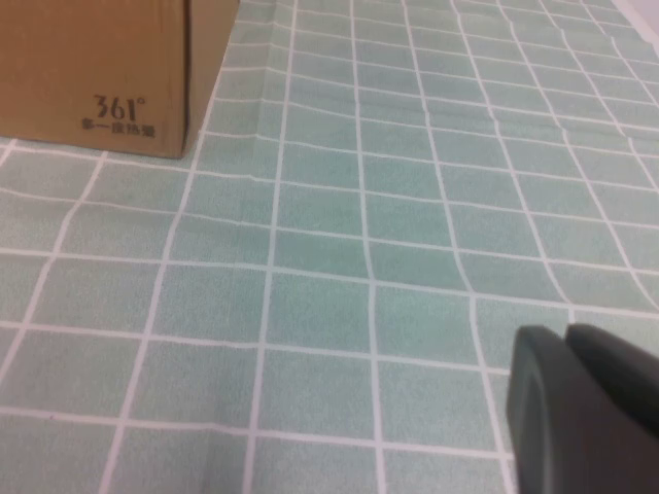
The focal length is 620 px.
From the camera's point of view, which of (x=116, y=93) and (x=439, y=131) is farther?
(x=439, y=131)

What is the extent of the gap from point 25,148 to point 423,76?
279 millimetres

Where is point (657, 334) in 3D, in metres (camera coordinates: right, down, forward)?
(0.161, 0.036, 0.308)

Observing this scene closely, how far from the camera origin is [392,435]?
0.246m

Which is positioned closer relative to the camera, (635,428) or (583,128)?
(635,428)

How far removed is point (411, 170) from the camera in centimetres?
38.0

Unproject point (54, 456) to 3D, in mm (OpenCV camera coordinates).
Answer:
(-96, 69, 221)

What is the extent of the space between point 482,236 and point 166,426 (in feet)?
0.646

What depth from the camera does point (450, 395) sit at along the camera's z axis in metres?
0.264

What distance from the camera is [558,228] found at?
0.358m

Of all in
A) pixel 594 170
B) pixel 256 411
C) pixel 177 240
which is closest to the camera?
pixel 256 411

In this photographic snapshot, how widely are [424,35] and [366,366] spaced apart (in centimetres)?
35.1

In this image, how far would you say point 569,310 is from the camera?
31.2cm

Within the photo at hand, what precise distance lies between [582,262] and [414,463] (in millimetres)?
164

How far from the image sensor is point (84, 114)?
1.044ft

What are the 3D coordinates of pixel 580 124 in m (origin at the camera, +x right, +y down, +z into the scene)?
(0.181, -0.098, 0.451)

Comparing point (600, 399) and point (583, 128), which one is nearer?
point (600, 399)

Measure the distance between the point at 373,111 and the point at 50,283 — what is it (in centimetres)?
23.9

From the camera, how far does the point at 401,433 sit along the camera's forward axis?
0.248 metres

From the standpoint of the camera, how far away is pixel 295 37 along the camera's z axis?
0.485 meters

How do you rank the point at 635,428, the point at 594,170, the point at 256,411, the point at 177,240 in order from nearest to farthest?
the point at 635,428
the point at 256,411
the point at 177,240
the point at 594,170

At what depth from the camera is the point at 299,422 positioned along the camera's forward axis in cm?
24.4

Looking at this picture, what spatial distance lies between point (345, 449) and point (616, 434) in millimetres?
187
